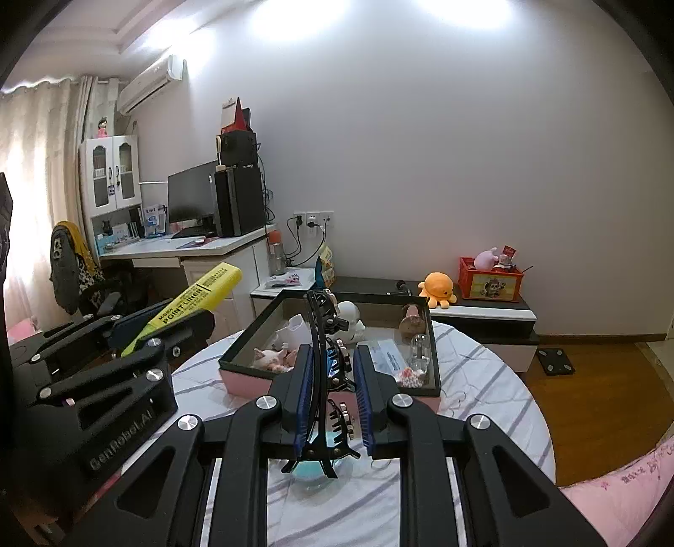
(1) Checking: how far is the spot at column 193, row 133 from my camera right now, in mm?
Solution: 1465 mm
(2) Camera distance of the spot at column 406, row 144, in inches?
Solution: 46.3 in
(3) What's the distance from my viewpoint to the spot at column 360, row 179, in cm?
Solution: 132.0 cm
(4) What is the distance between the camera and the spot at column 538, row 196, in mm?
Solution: 1045 mm
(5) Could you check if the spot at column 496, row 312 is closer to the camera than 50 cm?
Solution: No
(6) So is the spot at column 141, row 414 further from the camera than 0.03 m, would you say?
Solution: Yes
